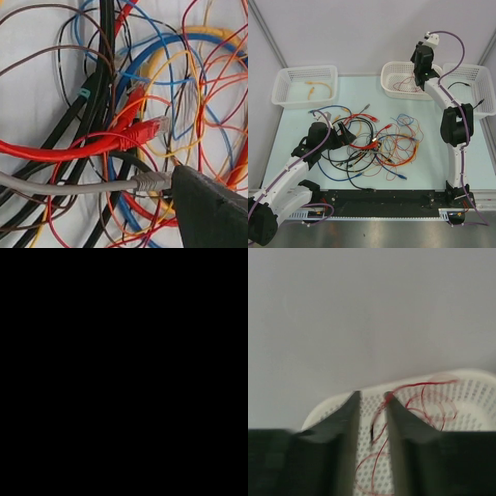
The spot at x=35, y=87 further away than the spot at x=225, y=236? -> Yep.
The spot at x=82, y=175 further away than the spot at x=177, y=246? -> Nope.
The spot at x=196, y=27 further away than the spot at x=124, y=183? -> Yep.
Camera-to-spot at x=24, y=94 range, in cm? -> 25.8 centimeters.
